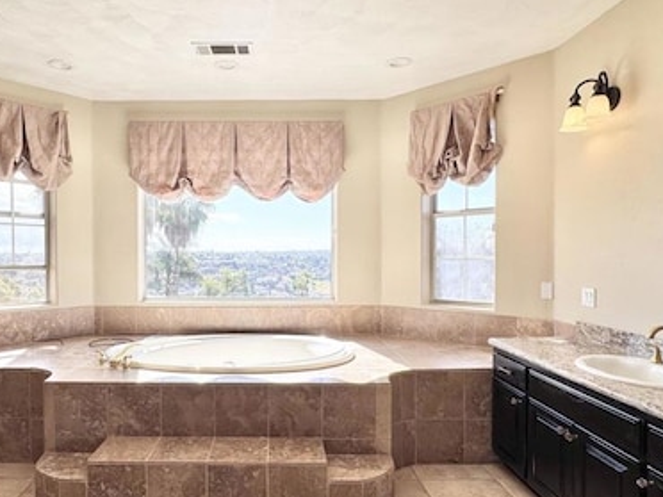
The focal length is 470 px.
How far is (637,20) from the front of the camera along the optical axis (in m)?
2.62

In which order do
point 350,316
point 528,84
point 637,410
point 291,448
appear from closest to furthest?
point 637,410, point 291,448, point 528,84, point 350,316

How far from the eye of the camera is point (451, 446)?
2.98 metres

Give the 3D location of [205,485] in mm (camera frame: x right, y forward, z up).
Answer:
(-622, 2206, -1161)

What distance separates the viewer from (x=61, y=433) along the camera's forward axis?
2.39 m

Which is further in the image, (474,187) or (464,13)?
(474,187)

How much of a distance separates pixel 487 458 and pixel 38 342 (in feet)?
10.7

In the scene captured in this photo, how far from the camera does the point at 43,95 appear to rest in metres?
3.47

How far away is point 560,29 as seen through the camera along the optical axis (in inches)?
118

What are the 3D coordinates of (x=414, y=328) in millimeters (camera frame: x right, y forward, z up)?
(642, 3891, -652)

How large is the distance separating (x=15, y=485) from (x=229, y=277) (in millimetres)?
2141

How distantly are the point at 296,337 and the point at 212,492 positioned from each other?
1.60 m

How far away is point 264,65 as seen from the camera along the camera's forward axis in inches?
127

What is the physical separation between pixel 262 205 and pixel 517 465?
8.70 feet

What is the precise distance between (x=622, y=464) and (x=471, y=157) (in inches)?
86.0

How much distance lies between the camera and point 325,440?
2556 mm

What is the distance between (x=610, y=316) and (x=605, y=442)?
3.21 feet

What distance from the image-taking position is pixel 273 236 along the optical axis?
4091 millimetres

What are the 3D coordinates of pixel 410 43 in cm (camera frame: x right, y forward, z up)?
(47, 304, 127)

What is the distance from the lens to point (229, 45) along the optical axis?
291 centimetres

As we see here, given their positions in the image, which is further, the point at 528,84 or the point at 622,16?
the point at 528,84

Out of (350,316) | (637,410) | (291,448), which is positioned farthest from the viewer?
(350,316)

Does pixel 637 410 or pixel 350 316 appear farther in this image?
pixel 350 316
